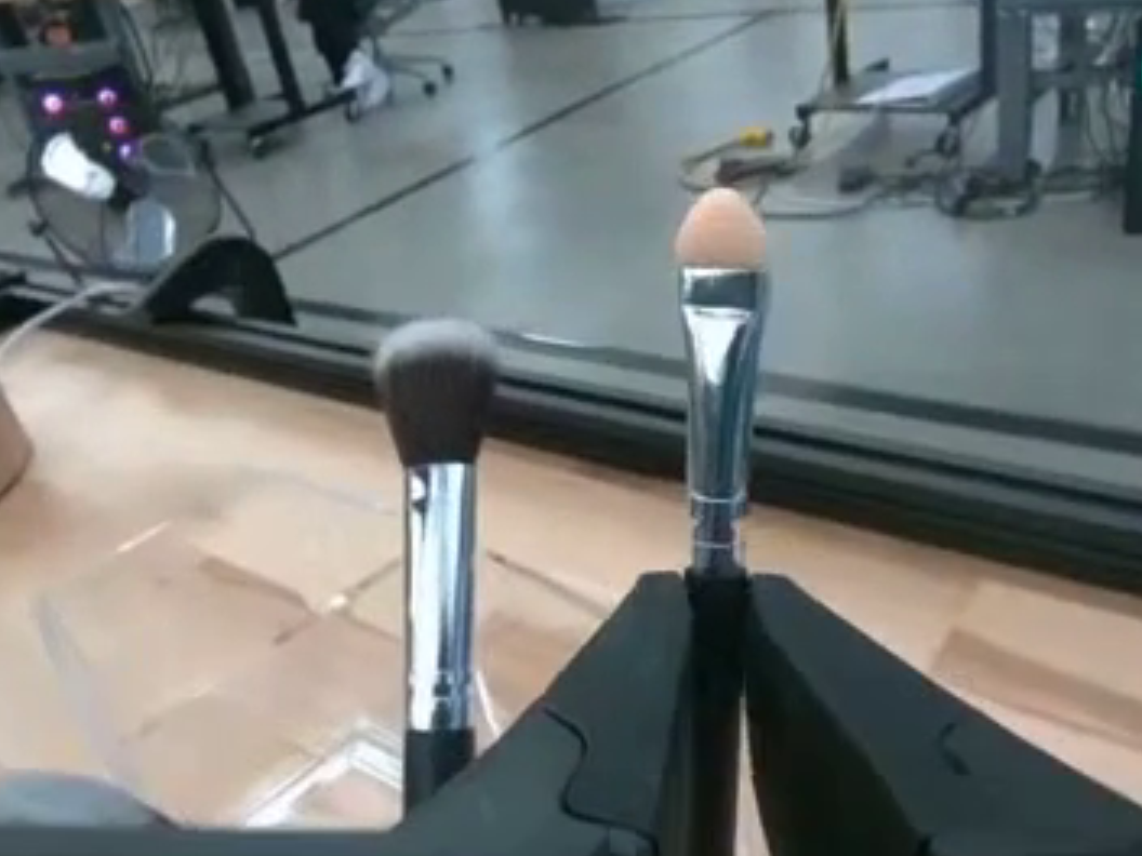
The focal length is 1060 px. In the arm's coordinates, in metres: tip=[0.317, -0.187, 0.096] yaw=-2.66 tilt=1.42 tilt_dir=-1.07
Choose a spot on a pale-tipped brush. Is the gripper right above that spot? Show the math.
Pale-tipped brush: at (715, 397)
Spot straight below the gripper: (712, 608)
Gap right in the image ~ 0.003 m
Gap up in the image ~ 0.006 m
Image right, in the arm's axes = (cos(yaw), sin(yaw)) = (cos(-2.66), sin(-2.66)) = (-0.886, -0.463)
Image up, in the arm's axes = (-sin(yaw), cos(yaw)) = (0.463, -0.886)
Move = gap right * image right + gap up * image up = 0.003 * (-0.886, -0.463) + 0.006 * (0.463, -0.886) = (0.000, -0.007) m
Target = tip + move = (0.317, -0.187) + (0.000, -0.007) = (0.317, -0.194) m
Length of the move = sqrt(0.000**2 + (-0.007)**2) = 0.007 m
Lined up (within 0.02 m)? 0.007 < 0.02, so yes
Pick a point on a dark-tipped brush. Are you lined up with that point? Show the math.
Dark-tipped brush: at (436, 504)
Spot straight below the gripper: (712, 608)
Gap right in the image ~ -0.044 m
Gap up in the image ~ 0.063 m
Image right, in the arm's axes = (cos(yaw), sin(yaw)) = (cos(-2.66), sin(-2.66)) = (-0.886, -0.463)
Image up, in the arm's axes = (-sin(yaw), cos(yaw)) = (0.463, -0.886)
Move = gap right * image right + gap up * image up = -0.044 * (-0.886, -0.463) + 0.063 * (0.463, -0.886) = (0.068, -0.035) m
Target = tip + move = (0.317, -0.187) + (0.068, -0.035) = (0.385, -0.222) m
Length of the move = sqrt(0.068**2 + (-0.035)**2) = 0.076 m
Lined up (within 0.02 m)? 0.076 >= 0.02, so no
